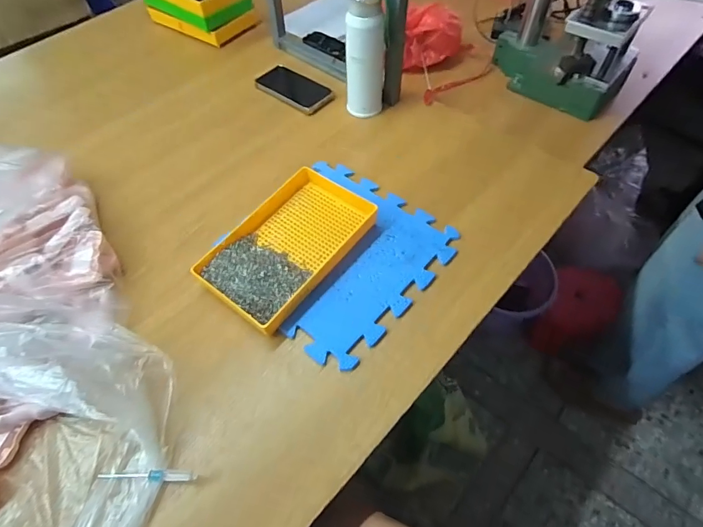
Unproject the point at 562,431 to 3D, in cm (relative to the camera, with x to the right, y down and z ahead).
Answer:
(62.6, 49.9, 129.4)

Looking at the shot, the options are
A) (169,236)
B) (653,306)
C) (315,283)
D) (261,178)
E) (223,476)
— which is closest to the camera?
(223,476)

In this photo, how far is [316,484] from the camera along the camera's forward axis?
0.462 m

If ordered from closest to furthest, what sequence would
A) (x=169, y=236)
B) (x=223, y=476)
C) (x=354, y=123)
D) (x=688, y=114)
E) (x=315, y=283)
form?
(x=223, y=476) < (x=315, y=283) < (x=169, y=236) < (x=354, y=123) < (x=688, y=114)

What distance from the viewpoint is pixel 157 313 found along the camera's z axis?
58.7 cm

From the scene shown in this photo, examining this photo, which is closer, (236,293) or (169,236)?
(236,293)

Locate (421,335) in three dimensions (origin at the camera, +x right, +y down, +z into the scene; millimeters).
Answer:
(91, 95, 564)

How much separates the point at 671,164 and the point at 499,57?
156.1 centimetres

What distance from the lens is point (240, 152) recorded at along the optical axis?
0.775 meters

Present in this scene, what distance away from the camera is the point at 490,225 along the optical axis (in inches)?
26.29

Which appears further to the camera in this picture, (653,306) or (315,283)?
(653,306)

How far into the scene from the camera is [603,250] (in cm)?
147.9

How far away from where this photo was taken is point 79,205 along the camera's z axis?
2.050 ft

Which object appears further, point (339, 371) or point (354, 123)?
point (354, 123)

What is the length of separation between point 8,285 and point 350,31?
2.095 ft

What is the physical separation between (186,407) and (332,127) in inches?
21.84

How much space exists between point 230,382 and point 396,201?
14.85 inches

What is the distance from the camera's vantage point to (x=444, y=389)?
1.091 m

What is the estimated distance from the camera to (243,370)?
0.538 meters

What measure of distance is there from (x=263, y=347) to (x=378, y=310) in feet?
0.527

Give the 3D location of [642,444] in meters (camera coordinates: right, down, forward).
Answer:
(0.834, 0.521, 1.262)

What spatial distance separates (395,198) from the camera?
701 mm

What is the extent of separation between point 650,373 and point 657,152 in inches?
58.50
